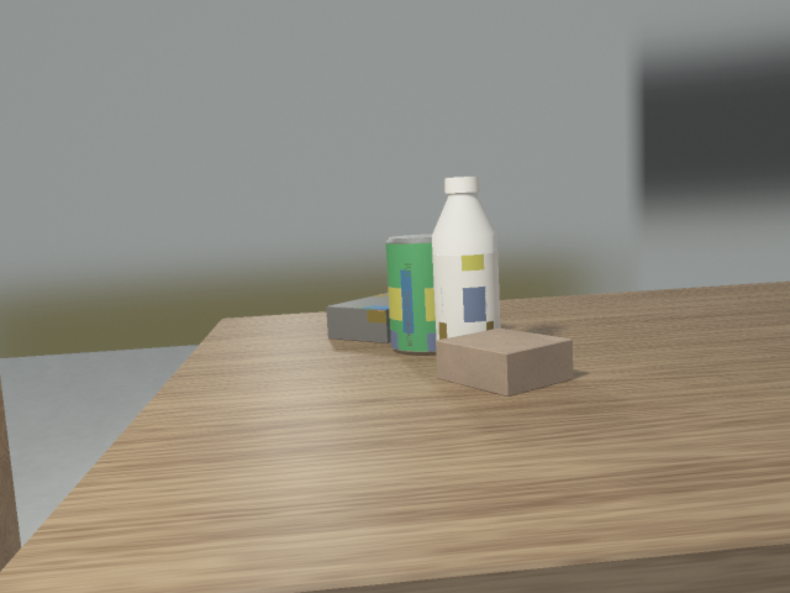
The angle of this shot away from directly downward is 83°.
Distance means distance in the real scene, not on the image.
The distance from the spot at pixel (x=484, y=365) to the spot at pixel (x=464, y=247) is 0.116 meters.
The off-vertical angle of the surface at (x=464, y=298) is 0°.
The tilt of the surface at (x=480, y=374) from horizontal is 90°.
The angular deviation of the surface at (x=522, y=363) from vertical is 0°.
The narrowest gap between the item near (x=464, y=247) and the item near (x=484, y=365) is 0.004 meters.
